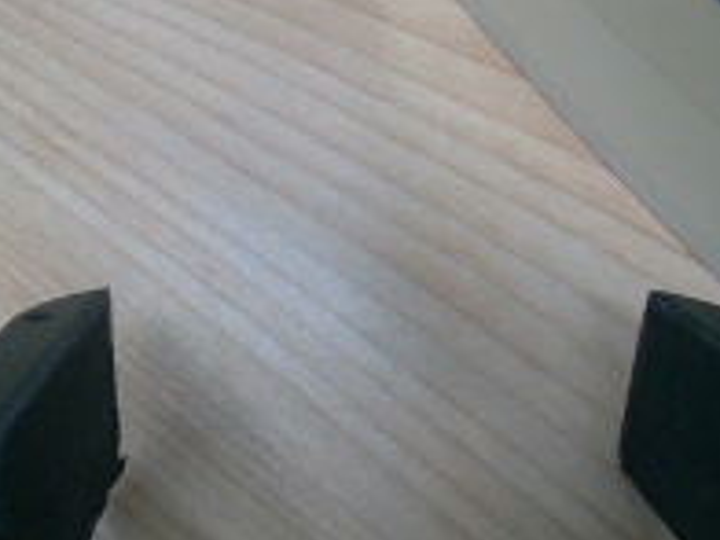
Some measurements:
Looking through the camera, pixel [703, 416] is about eight centimetres away.
The Euclidean distance from pixel [5, 479] to pixel [292, 163] measures eight centimetres.
The camera is separated from pixel [5, 479] by six centimetres.
Between pixel [501, 214] and pixel [310, 505], the one that lies farther from the camera is pixel [501, 214].
